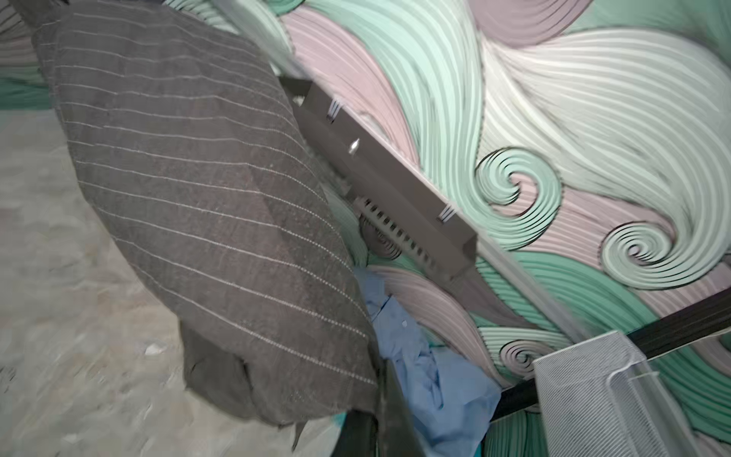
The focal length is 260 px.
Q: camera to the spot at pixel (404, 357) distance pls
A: 22.4 in
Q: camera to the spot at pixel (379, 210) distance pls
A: 15.4 in
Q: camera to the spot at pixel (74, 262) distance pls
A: 16.8 in
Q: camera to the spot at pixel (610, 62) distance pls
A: 13.9 in
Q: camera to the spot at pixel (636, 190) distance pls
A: 15.5 in
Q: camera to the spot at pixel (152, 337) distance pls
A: 16.6 in
